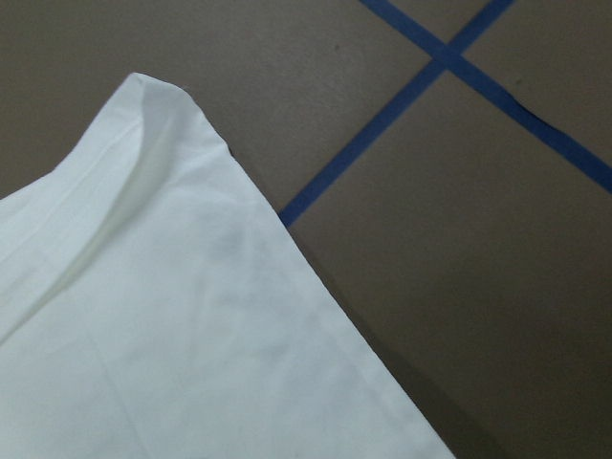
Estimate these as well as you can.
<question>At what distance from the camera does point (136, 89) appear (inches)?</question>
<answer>approximately 10.9 inches</answer>
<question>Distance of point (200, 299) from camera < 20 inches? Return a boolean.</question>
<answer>true</answer>
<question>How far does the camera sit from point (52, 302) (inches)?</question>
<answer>approximately 10.5 inches</answer>
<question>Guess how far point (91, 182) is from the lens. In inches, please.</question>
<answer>approximately 10.8 inches</answer>
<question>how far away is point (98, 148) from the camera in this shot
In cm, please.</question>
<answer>approximately 27.7 centimeters</answer>
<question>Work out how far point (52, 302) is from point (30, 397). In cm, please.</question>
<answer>approximately 5.5 centimeters</answer>
